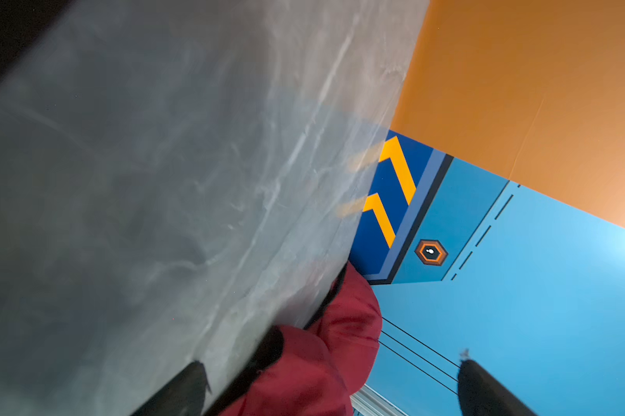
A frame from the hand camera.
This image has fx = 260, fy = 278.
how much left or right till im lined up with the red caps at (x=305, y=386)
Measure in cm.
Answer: left by 2.5 centimetres
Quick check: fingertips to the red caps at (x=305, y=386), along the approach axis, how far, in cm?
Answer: 7.8 centimetres
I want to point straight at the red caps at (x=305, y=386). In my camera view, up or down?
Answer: down
